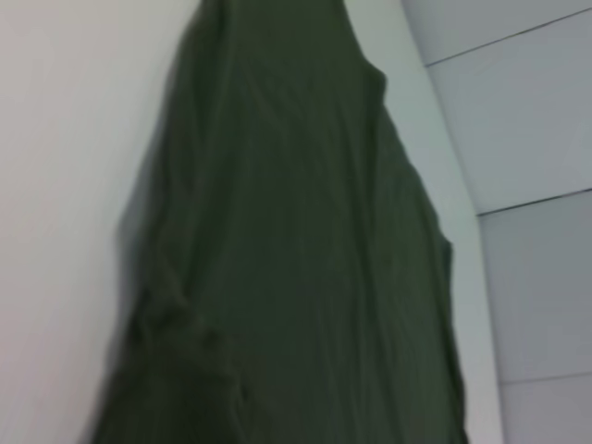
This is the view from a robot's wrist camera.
estimated depth of the surface at <129, 238> = 19.8 centimeters
estimated depth of the surface at <302, 228> = 33.1 centimeters
depth reading for the surface at <559, 106> = 97.8 centimeters
more remote of the surface at <424, 322> and the surface at <57, 172> = the surface at <424, 322>
the surface at <367, 359> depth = 38.7 centimeters
